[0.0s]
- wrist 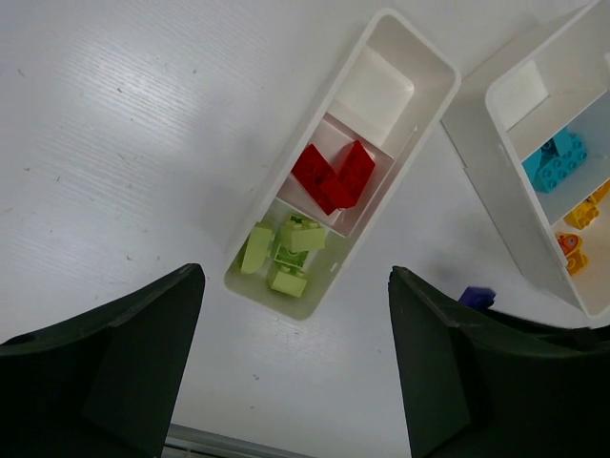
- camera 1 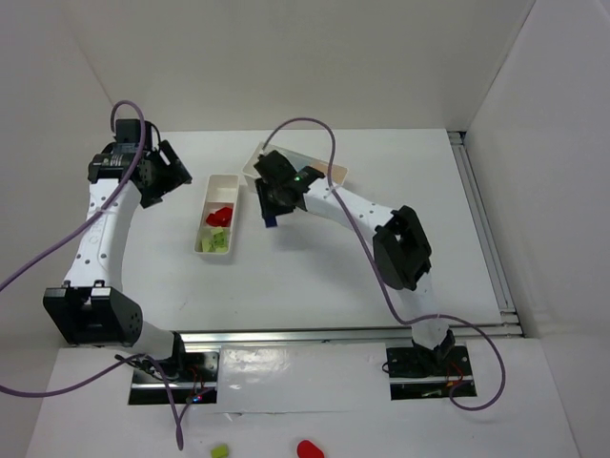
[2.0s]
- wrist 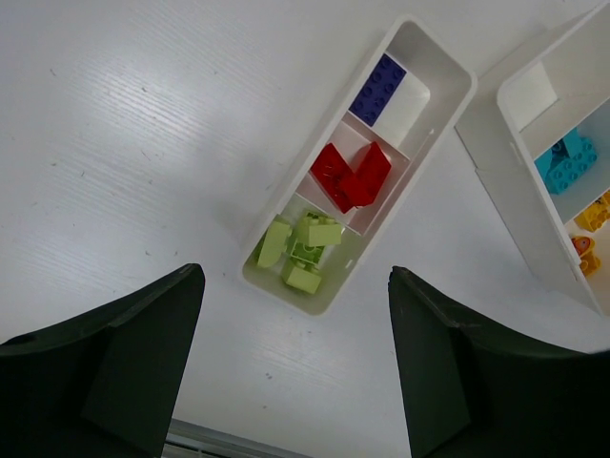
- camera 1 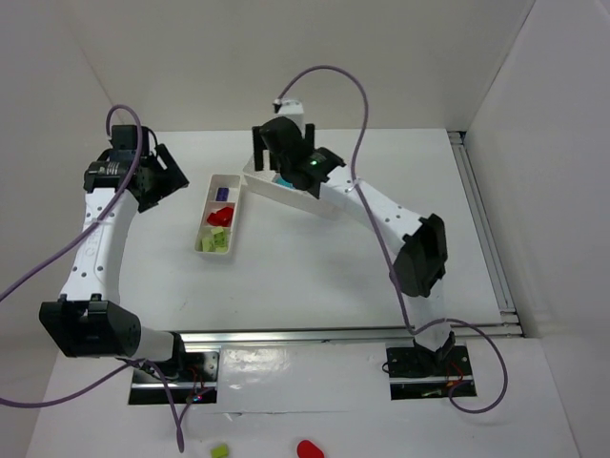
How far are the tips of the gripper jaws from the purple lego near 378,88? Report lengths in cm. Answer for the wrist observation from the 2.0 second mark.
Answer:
27.8
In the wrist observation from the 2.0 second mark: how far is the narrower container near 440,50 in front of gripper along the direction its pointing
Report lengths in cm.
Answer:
24.3
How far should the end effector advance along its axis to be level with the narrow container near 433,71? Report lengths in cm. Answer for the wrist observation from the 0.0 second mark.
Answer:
24.2
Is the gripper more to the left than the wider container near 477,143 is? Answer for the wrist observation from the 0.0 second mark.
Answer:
Yes.
